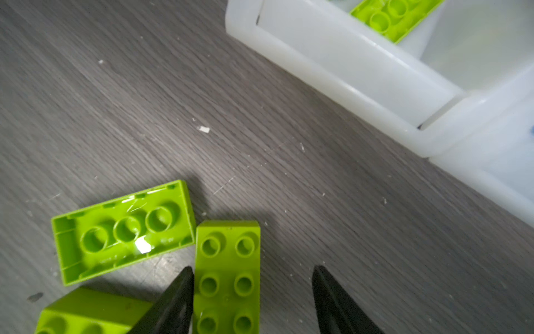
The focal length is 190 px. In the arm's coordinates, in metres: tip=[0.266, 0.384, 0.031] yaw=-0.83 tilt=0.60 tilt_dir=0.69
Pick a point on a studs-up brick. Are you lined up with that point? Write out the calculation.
Studs-up brick: at (228, 289)
Where the gripper would land if lowered straight down: (253, 275)
Error right in the picture ≈ -0.012 m
Error up in the picture ≈ -0.004 m
Picture right, in the arm's axes = (cos(yaw), sin(yaw)) = (cos(-0.83), sin(-0.83)) = (0.675, -0.738)
Picture up, in the arm's axes = (-sin(yaw), cos(yaw)) = (0.738, 0.675)
Move = error right · picture right + error up · picture up = -0.012 · (0.675, -0.738) + (-0.004) · (0.738, 0.675) = (-0.011, 0.006) m
Target = tip + move = (0.266, 0.384) + (-0.011, 0.006) = (0.255, 0.390) m
Length of the move = √((-0.011)² + 0.006²) = 0.013 m
Lined up (within 0.02 m)? 0.013 < 0.02, so yes
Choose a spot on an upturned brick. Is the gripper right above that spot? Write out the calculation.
Upturned brick: at (124, 231)
Where the gripper would land if lowered straight down: (253, 275)
Error right in the picture ≈ -0.068 m
Error up in the picture ≈ 0.020 m
Picture right, in the arm's axes = (cos(yaw), sin(yaw)) = (cos(-0.83), sin(-0.83)) = (0.675, -0.738)
Picture up, in the arm's axes = (-sin(yaw), cos(yaw)) = (0.738, 0.675)
Move = error right · picture right + error up · picture up = -0.068 · (0.675, -0.738) + 0.020 · (0.738, 0.675) = (-0.031, 0.064) m
Target = tip + move = (0.266, 0.384) + (-0.031, 0.064) = (0.235, 0.448) m
Length of the move = √((-0.031)² + 0.064²) = 0.071 m
Lined up (within 0.02 m)? 0.071 ≥ 0.02, so no
